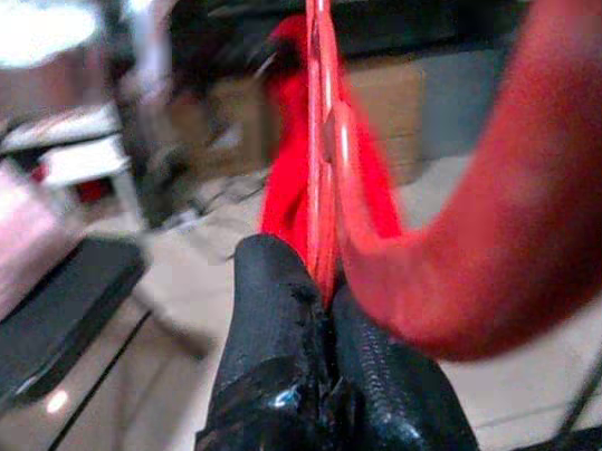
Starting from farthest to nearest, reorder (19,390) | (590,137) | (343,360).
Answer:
(19,390) → (343,360) → (590,137)

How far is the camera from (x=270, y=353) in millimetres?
63

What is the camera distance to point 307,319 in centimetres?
7.1

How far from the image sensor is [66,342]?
72.2cm

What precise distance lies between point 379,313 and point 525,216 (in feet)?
0.092

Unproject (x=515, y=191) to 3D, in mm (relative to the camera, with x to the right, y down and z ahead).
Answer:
(25, -4, 54)

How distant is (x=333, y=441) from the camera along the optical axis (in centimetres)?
6.1

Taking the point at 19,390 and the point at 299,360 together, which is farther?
the point at 19,390

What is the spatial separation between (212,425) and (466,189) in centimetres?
4.6

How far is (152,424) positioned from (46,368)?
351 mm

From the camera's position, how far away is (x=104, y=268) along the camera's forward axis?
0.844 metres

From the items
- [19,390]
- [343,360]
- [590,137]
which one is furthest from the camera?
[19,390]

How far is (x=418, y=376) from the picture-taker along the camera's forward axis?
0.070m

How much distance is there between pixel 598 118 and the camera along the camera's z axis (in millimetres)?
48

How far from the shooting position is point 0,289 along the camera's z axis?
29.73 inches

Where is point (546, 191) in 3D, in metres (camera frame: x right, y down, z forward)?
(0.028, -0.004, 0.052)

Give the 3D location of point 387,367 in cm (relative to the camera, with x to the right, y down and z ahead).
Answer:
(1.3, 2.2, 6.9)

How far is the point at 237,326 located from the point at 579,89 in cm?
5.3

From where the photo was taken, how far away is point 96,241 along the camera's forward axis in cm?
89.8

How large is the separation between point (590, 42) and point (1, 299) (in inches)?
35.82

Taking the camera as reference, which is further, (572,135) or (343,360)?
(343,360)

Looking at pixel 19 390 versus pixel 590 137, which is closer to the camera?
pixel 590 137
